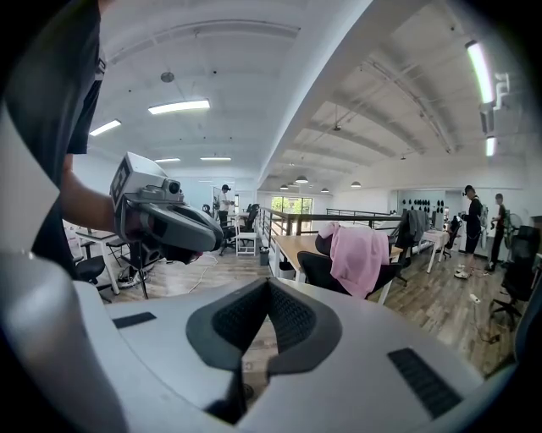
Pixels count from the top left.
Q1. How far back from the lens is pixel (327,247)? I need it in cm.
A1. 54.5 cm

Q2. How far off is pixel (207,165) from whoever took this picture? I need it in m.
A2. 5.351 m

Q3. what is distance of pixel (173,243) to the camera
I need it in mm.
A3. 126 mm

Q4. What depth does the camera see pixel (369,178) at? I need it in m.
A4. 5.045 m

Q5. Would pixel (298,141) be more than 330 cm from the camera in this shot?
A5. yep

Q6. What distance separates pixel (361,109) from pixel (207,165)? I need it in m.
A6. 6.020 m

